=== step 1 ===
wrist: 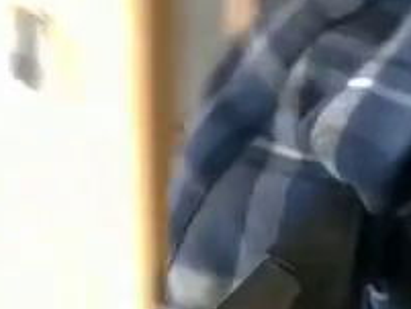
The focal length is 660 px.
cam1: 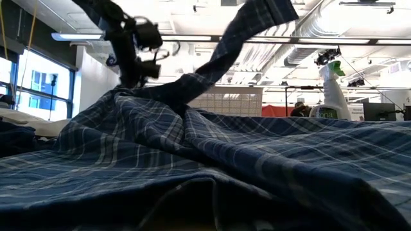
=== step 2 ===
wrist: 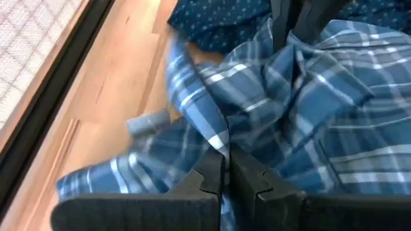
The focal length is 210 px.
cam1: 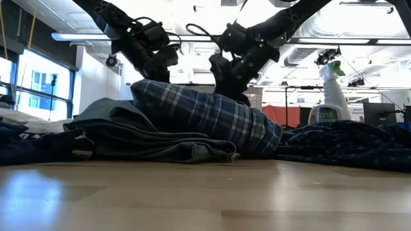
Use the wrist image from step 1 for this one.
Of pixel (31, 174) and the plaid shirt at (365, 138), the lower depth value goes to the plaid shirt at (365, 138).
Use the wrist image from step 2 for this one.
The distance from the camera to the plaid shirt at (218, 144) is 9.6 centimetres.
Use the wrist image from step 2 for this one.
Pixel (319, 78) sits 13.8 centimetres from the camera.
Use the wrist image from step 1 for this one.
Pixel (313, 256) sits 7.4 centimetres from the camera.
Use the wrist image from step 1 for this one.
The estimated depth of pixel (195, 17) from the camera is 32.8 centimetres.
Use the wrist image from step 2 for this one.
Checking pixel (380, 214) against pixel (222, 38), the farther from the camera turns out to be pixel (222, 38).
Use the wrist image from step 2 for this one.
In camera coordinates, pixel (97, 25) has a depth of 28.7 centimetres.
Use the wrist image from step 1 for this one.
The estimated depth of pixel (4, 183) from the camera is 47.2 centimetres.
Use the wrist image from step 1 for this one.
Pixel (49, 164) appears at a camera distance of 42.6 centimetres.
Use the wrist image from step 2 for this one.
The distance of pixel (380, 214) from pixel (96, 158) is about 24.1 centimetres.
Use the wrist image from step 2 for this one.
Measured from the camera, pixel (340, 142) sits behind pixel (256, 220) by 7.4 centimetres.
